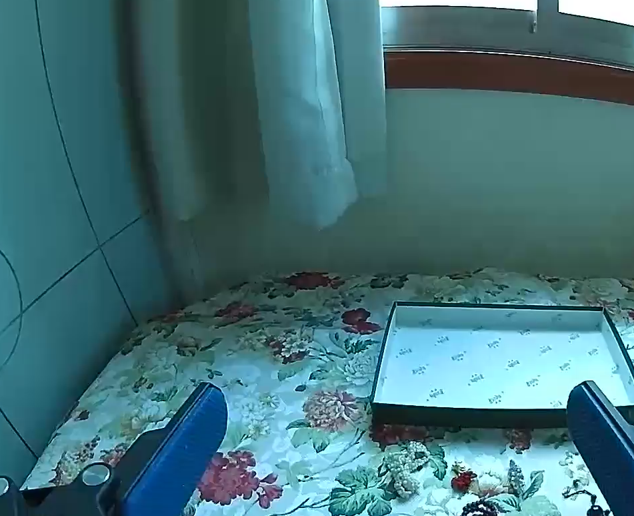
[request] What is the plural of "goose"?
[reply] The plural of "goose" is "geese".
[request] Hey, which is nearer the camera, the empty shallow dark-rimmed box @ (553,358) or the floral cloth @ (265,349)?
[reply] the empty shallow dark-rimmed box
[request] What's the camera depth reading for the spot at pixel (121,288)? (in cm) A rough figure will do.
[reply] 76 centimeters
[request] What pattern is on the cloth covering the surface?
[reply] Red, pink and white flowers with green leaves
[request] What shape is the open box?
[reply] The open box is rectangular.
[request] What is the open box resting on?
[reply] The open box is resting on the patterned cloth.
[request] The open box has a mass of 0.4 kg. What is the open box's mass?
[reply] The open box's mass is 0.4 kg.
